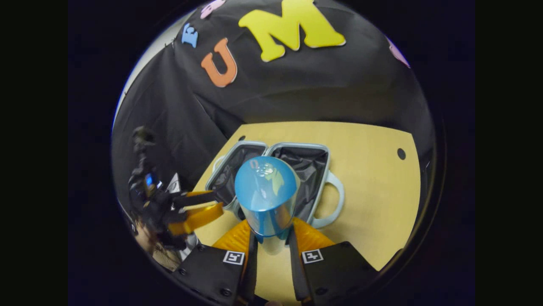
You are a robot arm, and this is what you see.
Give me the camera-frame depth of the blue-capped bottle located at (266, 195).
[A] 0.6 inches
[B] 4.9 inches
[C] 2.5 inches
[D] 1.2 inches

C

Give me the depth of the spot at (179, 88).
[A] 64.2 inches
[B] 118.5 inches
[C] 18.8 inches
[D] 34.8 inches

C

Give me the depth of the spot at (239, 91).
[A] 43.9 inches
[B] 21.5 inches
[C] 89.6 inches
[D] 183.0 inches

B

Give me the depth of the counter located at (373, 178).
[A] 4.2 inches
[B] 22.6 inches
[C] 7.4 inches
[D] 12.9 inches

D

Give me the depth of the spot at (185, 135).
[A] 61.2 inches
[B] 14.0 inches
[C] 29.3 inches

C

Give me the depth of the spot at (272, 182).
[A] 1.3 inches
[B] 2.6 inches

B

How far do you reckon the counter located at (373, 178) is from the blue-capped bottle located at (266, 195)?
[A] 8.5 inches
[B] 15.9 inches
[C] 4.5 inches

B

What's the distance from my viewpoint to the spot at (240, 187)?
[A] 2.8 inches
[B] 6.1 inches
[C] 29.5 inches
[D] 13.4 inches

A

